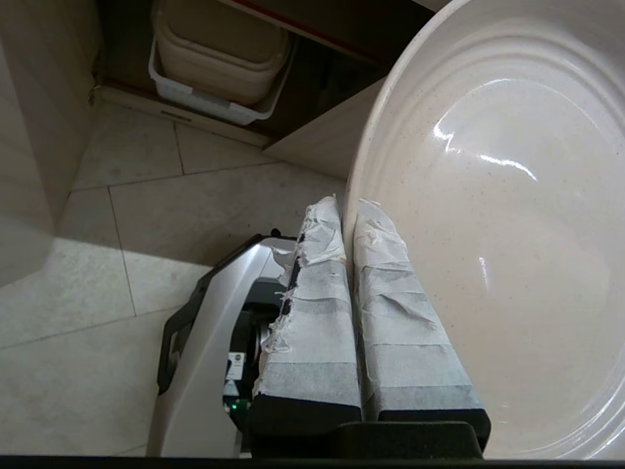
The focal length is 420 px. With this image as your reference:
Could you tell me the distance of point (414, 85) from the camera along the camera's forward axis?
137 mm

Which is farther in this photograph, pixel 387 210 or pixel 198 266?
pixel 198 266

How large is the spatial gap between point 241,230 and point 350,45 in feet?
1.89

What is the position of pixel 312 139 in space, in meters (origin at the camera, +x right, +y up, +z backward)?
(-0.001, 0.194, -0.865)

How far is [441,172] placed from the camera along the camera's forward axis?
151mm

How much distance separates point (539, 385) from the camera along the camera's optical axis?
160mm

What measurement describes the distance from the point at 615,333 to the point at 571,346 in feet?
0.07

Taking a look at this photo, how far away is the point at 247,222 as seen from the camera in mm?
1125

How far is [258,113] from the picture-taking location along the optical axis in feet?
2.84

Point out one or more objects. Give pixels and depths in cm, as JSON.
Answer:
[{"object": "dish", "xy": [543, 227], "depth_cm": 16.5}]

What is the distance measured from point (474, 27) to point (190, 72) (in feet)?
2.41

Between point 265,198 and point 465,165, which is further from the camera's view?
point 265,198

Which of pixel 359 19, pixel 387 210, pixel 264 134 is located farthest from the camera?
pixel 264 134

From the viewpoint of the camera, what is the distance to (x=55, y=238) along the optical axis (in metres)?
0.97

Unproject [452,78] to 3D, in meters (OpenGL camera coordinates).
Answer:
(0.048, 0.053, -0.145)

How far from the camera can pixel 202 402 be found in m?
0.85

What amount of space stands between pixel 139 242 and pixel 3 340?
1.170 ft

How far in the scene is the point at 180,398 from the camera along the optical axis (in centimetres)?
83.1
